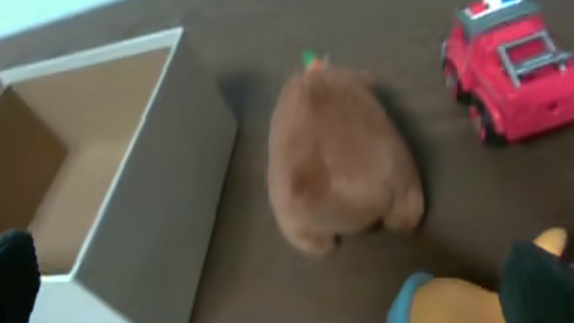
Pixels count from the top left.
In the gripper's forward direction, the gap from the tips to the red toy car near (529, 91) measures 15.9 cm.
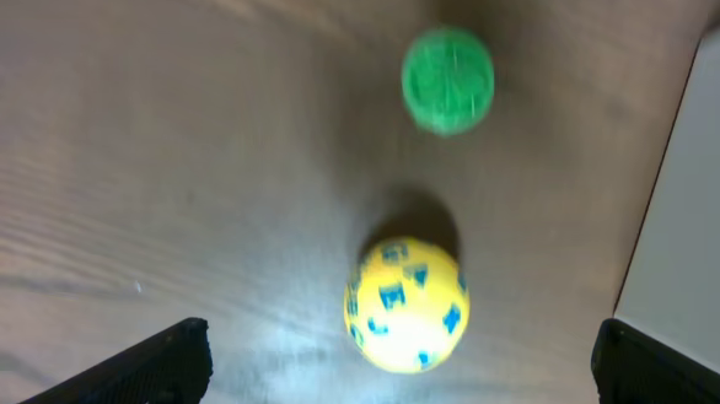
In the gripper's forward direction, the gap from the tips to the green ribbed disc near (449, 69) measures 15.8 cm.
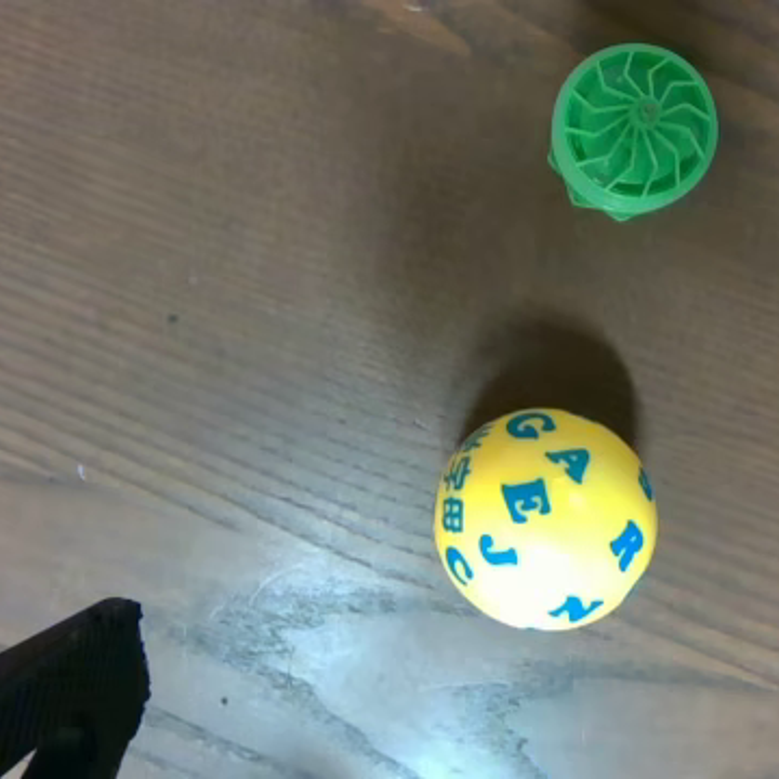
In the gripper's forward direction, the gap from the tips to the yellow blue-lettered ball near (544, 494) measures 8.3 cm.
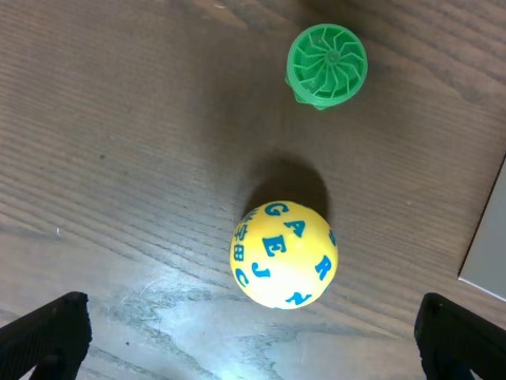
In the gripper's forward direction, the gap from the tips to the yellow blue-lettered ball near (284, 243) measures 8.3 cm.
